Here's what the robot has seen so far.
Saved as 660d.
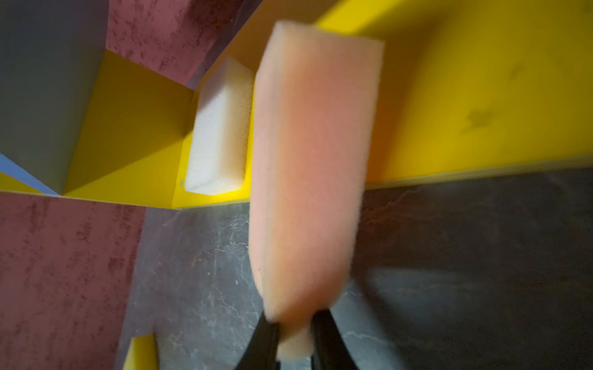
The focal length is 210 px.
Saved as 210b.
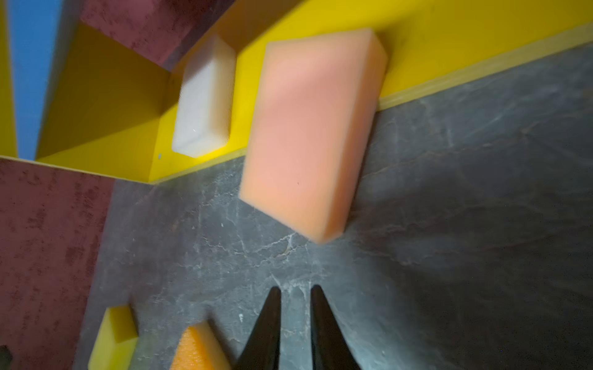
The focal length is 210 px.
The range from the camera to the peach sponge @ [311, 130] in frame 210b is 0.11 m.
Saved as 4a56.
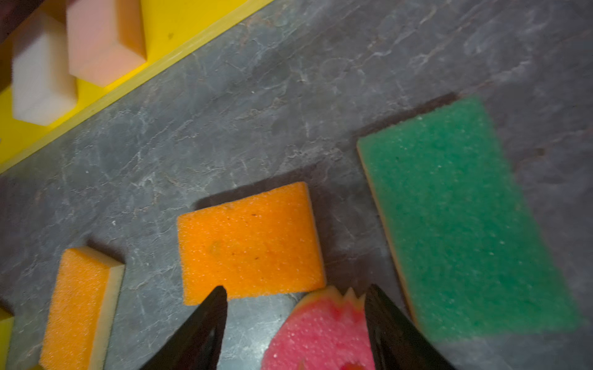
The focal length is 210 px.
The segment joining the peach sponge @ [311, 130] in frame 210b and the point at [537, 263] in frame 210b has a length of 0.11 m.
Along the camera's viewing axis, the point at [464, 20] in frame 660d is 0.08 m out.
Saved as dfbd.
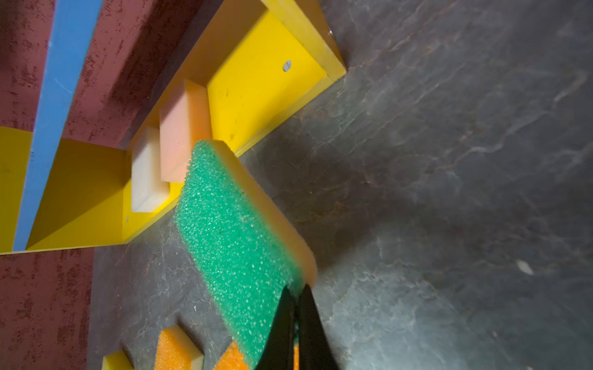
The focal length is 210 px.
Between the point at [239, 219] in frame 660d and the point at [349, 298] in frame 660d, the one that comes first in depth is the point at [349, 298] in frame 660d.
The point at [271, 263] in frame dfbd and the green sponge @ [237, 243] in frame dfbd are 0.03 m apart.
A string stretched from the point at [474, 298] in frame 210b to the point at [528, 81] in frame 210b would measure 0.09 m.
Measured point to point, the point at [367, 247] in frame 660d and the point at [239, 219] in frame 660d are 0.13 m apart.
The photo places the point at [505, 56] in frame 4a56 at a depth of 0.13 m.
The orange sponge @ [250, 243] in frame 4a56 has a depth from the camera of 0.15 m.
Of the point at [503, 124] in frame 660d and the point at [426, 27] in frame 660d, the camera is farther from the point at [426, 27] in frame 660d.
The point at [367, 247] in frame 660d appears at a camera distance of 0.10 m.
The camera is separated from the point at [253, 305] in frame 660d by 0.16 m.
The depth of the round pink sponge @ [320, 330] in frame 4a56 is 0.11 m.
